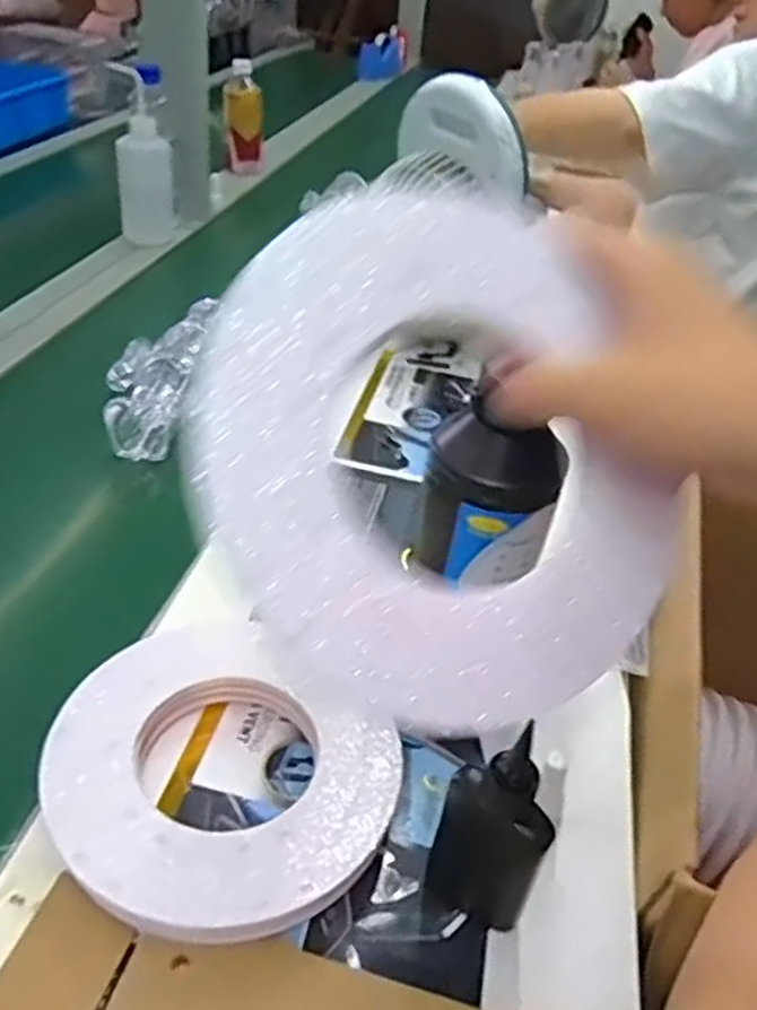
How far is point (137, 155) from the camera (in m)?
1.080
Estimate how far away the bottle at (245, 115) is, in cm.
145.5
